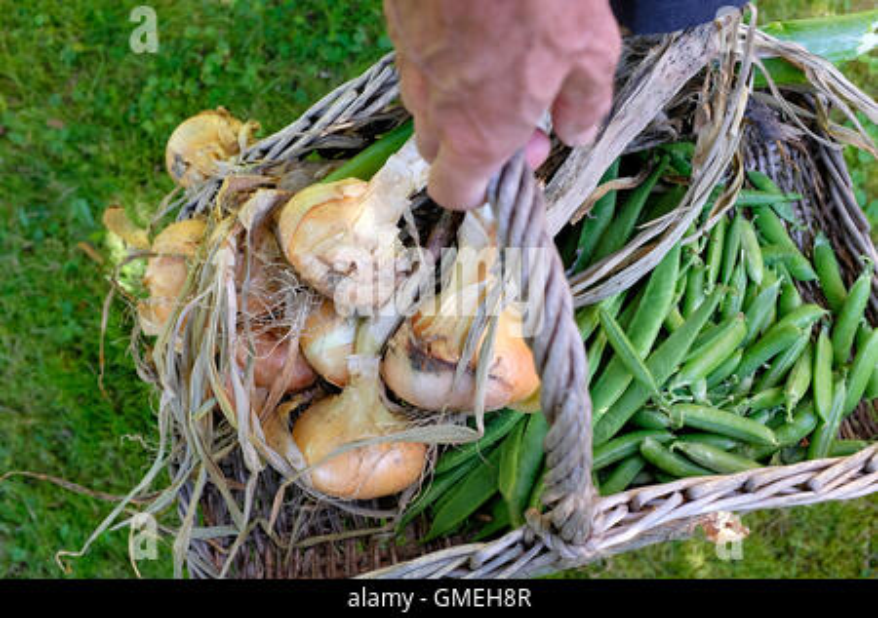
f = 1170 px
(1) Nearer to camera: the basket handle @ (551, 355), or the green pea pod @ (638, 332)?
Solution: The basket handle is closest.
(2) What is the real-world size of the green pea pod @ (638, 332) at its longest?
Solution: Around 11.6 cm, longest side.
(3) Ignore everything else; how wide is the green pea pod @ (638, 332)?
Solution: 1.8 cm or so.
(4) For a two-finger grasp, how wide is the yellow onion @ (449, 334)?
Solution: 7.4 cm or so.
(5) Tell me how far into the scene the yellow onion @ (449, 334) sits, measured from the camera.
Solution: I'd say 64.4 cm.
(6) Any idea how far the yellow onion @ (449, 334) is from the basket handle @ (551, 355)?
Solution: About 12.3 cm apart.
